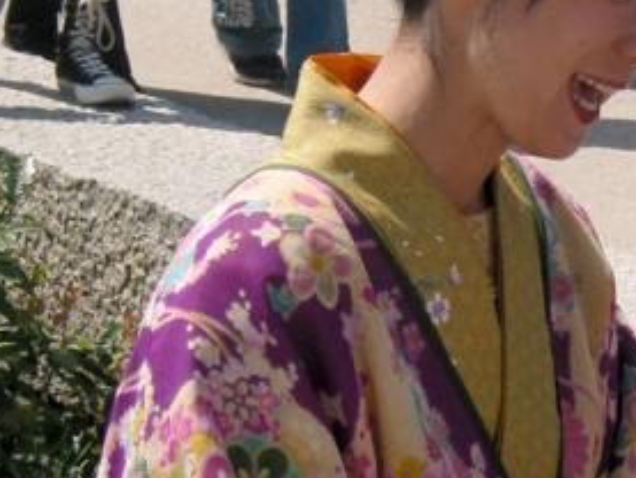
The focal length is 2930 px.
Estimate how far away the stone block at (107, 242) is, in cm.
477.0
